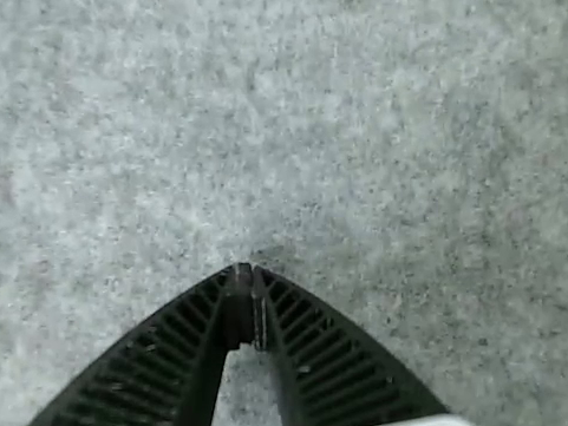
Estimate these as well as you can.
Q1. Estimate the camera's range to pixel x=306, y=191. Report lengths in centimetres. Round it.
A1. 15 cm

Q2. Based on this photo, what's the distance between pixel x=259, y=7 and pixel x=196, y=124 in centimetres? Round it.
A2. 4 cm

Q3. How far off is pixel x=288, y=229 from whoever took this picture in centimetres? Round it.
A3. 15 cm

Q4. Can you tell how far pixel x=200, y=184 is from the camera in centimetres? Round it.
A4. 15 cm

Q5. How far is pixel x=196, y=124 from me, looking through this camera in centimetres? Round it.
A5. 15 cm

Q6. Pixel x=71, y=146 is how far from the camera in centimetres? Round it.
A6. 16 cm

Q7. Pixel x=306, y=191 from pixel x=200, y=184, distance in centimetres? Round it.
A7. 3 cm

